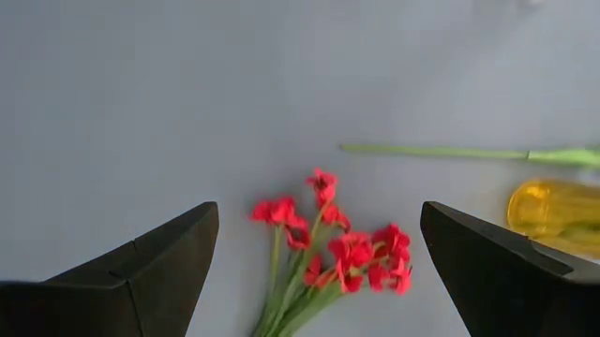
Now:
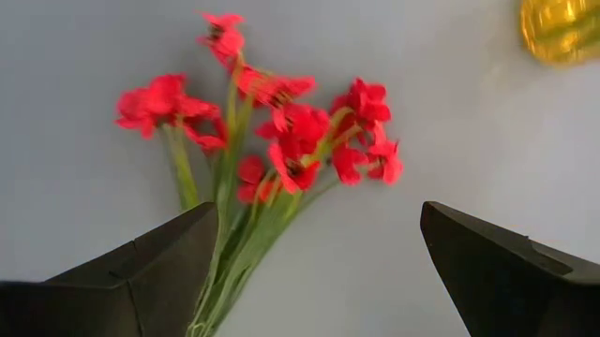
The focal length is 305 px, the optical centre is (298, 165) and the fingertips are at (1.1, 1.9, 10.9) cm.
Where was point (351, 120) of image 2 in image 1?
[384, 250]
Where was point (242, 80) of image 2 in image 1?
[326, 212]
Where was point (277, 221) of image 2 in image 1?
[324, 301]
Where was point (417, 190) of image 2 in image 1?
[418, 303]
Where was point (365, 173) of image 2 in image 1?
[386, 284]
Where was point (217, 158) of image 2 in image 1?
[298, 254]
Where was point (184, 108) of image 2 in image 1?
[292, 224]
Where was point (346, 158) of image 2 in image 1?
[377, 274]
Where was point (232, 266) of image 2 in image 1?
[287, 324]
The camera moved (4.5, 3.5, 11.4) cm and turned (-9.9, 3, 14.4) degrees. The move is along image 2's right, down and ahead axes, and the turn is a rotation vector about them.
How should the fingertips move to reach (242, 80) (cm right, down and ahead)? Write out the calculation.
In image 1: (326, 212)
Lens distortion: small
Without the rotation = (326, 212) rotated by (9.9, -3, -14.4) degrees = (314, 153)
Shift in y = 153 - 80 = 73 px
Pixels from centre = 153 - 165 = -12 px
Depth = (focal length * move down - pixels from centre * move ahead) / shift = (305 * 3.5 - (-12) * 11.4) / 73 = (1067.5 - (-136.8)) / 73 = 1204.3 / 73 = 16.5 cm
Right of the camera = (x - centre x) * depth / focal length = (242 - 298) * 16.5 / 305 = -3.0 cm
Down from the camera = (y - centre y) * depth / focal length = (80 - 165) * 16.5 / 305 = -4.6 cm
Offset = (right, down, depth) - fingertips = (-3.0, -4.6, 16.5) - (1.1, 1.9, 10.9) = (-4.1, -6.5, 5.6) cm
Between the fingers? no
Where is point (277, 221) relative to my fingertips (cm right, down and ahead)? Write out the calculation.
In image 1: (324, 301)
Lens distortion: small
Without the rotation = (324, 301) rotated by (9.9, -3, -14.4) degrees = (332, 234)
Shift in x = 332 - 277 = 55 px
Pixels from centre = 332 - 298 = 34 px
Depth = (focal length * move right - pixels from centre * move ahead) / shift = (305 * 4.5 - 34 * 11.4) / 55 = (1372.5 - 387.6) / 55 = 984.9 / 55 = 17.9 cm
Right of the camera = (x - centre x) * depth / focal length = (277 - 298) * 17.9 / 305 = -1.2 cm
Down from the camera = (y - centre y) * depth / focal length = (221 - 165) * 17.9 / 305 = 3.3 cm
Offset = (right, down, depth) - fingertips = (-1.2, 3.3, 17.9) - (1.1, 1.9, 10.9) = (-2.3, 1.4, 7.0) cm
Between the fingers? no
